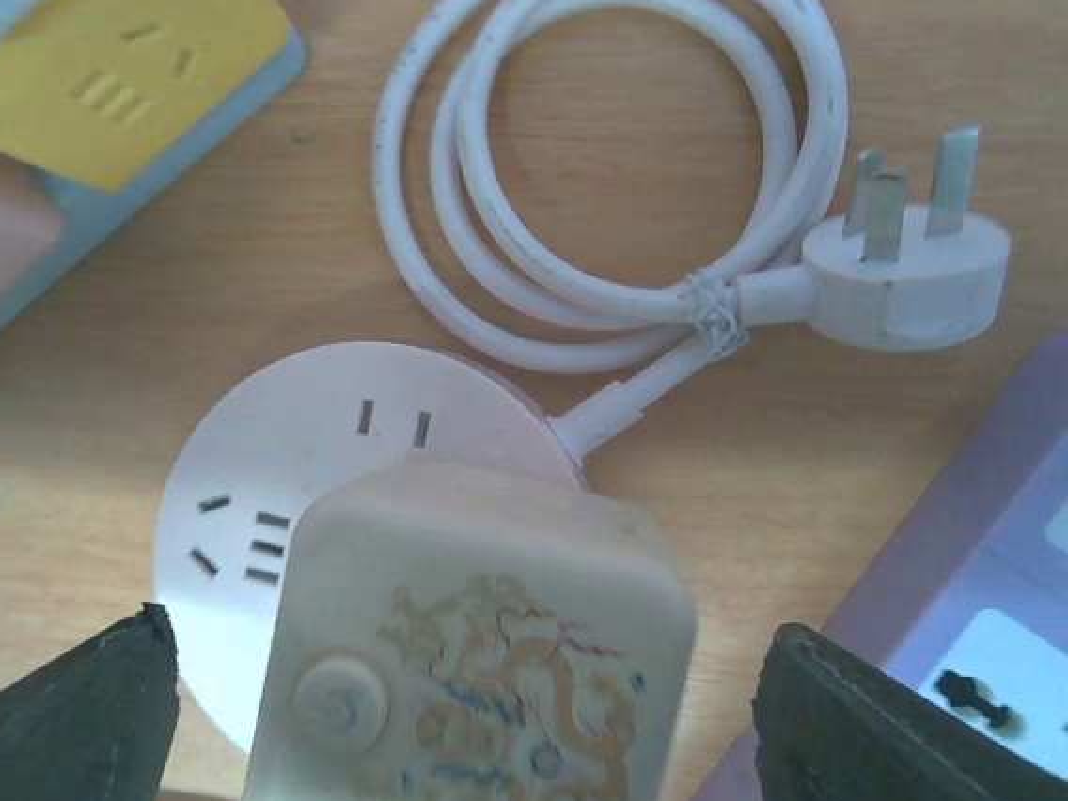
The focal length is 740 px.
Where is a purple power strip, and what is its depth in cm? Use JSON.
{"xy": [982, 542], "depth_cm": 13.8}
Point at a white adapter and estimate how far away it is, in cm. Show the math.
Position in the image: (480, 655)
Opposite edges: (274, 642), (673, 719)
Size in pixels = √((673 − 274)² + (719 − 642)²) = 406 px
Actual size ≈ 5.3 cm
Depth = focal length × actual size ÷ size in pixels = 740 × 5.3 ÷ 406 = 9.7 cm
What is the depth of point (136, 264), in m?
0.199
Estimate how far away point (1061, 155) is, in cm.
16.2
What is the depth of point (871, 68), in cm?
16.8
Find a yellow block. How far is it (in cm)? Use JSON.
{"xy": [141, 40], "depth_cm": 13.4}
